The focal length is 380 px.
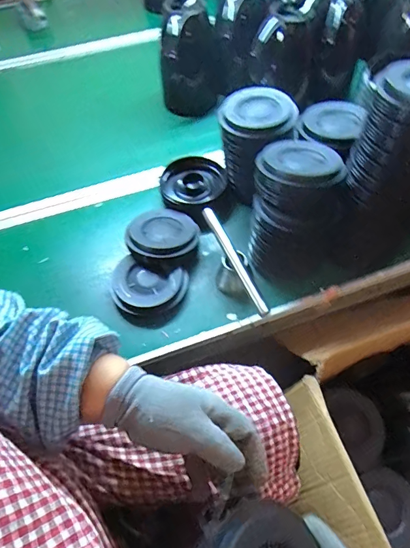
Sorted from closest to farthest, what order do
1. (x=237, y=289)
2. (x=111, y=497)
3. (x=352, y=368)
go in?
(x=111, y=497), (x=237, y=289), (x=352, y=368)

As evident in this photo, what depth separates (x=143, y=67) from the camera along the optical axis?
2.905 ft

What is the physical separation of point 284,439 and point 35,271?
0.470m

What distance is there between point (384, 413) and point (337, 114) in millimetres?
517

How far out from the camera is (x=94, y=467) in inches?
15.14

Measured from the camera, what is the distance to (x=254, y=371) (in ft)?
1.503

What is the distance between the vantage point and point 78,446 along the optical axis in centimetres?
39.8

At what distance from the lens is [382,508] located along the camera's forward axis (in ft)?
1.947

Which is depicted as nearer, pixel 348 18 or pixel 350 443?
pixel 350 443

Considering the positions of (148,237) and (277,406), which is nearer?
(277,406)

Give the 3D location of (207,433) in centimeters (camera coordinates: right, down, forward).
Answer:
(0.2, 12.7, 30.3)

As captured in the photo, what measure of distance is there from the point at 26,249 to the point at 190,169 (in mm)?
325

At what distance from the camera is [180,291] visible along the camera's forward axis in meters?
0.595

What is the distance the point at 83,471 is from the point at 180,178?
0.501 m

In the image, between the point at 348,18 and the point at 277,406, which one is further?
the point at 348,18

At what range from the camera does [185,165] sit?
2.319 feet

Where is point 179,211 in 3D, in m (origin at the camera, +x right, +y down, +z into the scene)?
(-0.045, -0.111, 0.679)

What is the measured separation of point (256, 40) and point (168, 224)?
385mm

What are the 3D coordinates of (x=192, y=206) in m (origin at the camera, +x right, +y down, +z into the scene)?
(-0.021, -0.120, 0.677)

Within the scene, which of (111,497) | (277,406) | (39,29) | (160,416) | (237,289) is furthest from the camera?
(39,29)

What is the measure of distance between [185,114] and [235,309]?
1.674ft

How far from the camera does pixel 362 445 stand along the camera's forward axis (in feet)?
2.094

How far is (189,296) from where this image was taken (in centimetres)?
60.4
